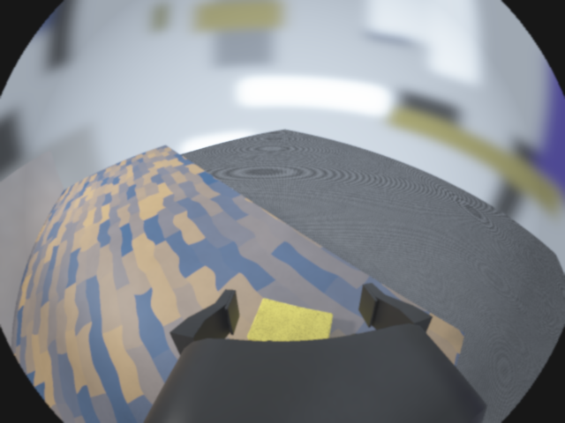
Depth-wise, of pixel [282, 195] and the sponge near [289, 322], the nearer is the sponge near [289, 322].
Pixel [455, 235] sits 63.9 inches from the camera.
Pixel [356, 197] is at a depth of 89.5 inches.
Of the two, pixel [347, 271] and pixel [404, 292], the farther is pixel [404, 292].
